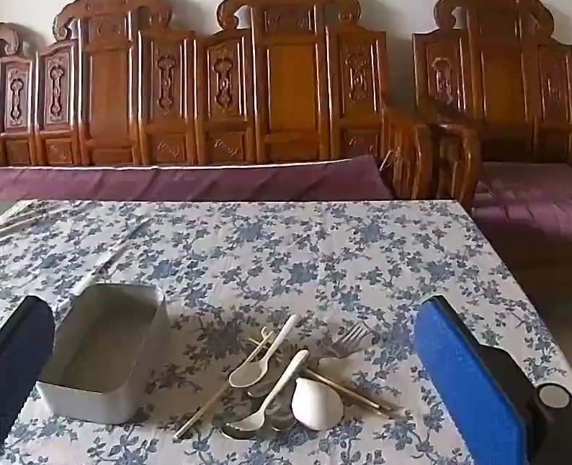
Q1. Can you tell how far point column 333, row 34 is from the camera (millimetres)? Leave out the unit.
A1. 1466

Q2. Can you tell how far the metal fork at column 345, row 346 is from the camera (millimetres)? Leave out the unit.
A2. 565

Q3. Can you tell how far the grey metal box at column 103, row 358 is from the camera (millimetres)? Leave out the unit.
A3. 529

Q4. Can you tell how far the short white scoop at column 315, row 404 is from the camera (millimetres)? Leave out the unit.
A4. 452

